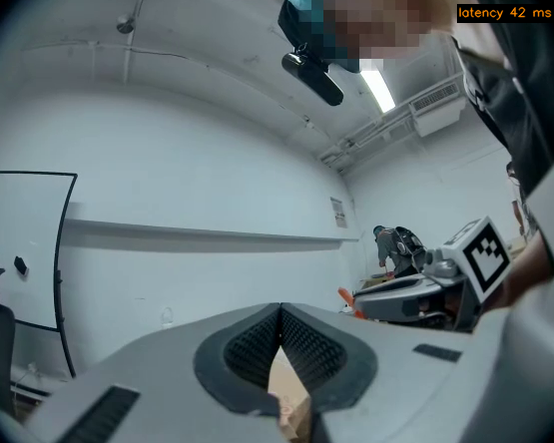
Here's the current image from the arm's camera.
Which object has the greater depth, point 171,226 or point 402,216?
point 402,216
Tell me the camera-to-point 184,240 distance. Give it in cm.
105.8
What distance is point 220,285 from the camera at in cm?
111.3
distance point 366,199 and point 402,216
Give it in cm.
71.5
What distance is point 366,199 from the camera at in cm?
260.5
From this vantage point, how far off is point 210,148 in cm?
128.6
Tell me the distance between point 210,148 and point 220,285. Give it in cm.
123.2
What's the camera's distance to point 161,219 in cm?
87.8
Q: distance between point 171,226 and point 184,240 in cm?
19.2
